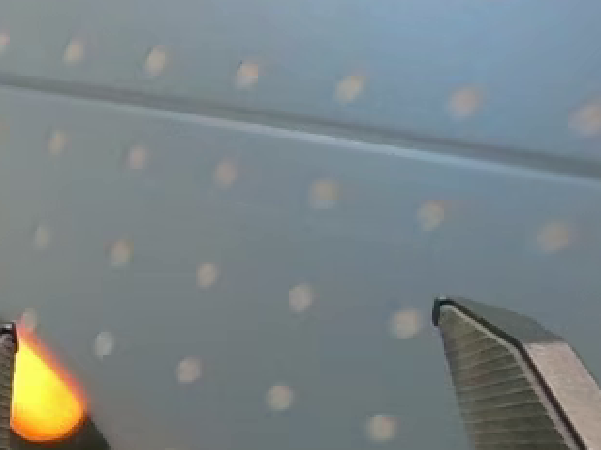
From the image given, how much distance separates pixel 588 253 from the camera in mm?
153

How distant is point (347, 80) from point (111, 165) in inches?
2.50

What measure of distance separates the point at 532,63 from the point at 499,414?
78 millimetres

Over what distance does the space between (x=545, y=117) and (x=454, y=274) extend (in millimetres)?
35

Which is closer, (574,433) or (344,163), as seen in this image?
(574,433)

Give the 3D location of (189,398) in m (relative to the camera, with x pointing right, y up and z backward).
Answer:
(-0.025, -0.039, -0.168)

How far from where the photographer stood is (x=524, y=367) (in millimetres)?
104

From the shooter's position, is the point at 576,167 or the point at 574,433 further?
the point at 576,167

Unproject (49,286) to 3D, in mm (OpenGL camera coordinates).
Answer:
(-65, -16, -189)

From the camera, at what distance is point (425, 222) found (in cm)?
16.5

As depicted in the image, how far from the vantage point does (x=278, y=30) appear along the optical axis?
0.181 metres

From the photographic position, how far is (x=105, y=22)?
196 mm

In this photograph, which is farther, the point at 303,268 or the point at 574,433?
the point at 303,268

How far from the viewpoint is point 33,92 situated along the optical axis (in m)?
0.205

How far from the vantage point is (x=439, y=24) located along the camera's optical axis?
167mm

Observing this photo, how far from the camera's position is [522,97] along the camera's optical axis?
161 mm

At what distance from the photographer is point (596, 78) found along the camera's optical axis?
157mm

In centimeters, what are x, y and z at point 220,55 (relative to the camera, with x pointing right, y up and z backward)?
(-2.0, 4.0, -18.6)

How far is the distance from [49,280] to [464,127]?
0.348 ft

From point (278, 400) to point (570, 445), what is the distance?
0.081 metres

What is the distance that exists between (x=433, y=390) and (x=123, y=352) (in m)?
0.072
